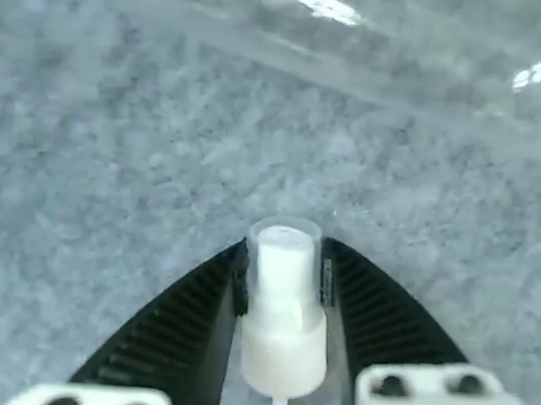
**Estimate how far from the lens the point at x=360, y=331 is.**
0.091 m

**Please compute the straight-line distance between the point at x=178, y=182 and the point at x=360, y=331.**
0.057 m

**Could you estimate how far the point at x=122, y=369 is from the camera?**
0.086 m

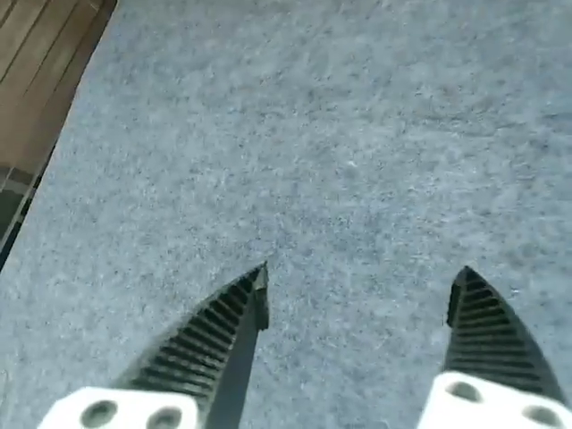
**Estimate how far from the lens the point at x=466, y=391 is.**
0.077 m

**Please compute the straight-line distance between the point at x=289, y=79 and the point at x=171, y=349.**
0.211 m

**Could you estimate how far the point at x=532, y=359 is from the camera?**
0.086 m

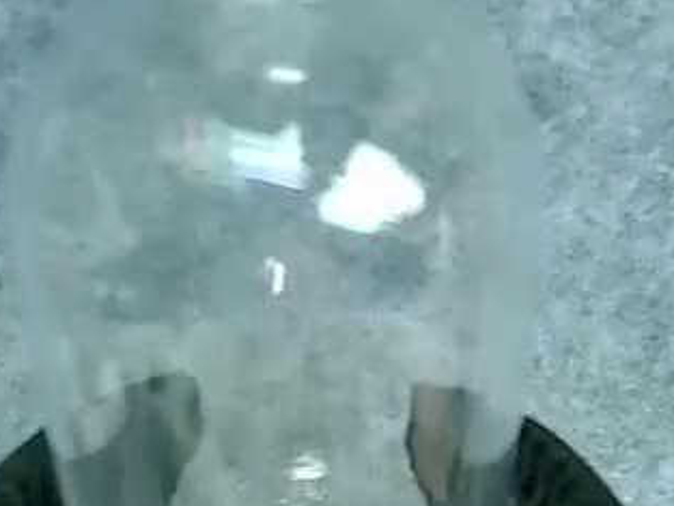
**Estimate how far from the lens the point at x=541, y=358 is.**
0.141 m

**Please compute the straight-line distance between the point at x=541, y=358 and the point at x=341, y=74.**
0.050 m

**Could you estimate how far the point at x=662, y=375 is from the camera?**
0.142 m

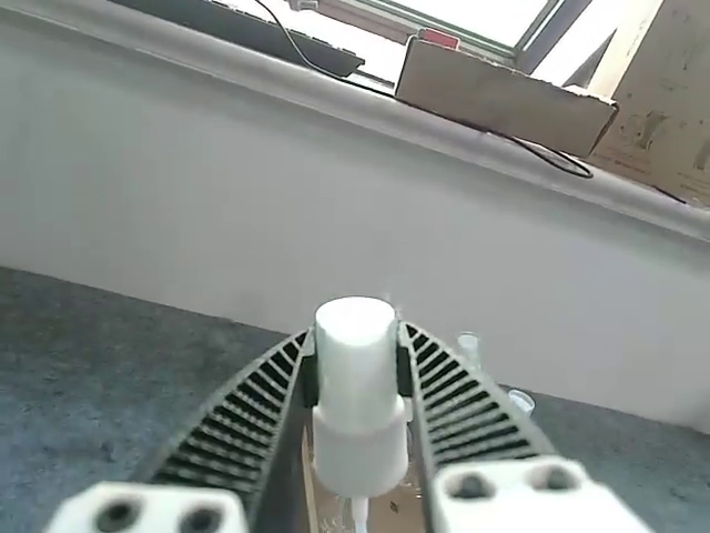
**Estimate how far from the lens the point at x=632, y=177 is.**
0.482 m

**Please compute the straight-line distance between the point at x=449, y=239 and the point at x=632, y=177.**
0.181 m

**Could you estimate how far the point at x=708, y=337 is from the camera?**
0.588 m

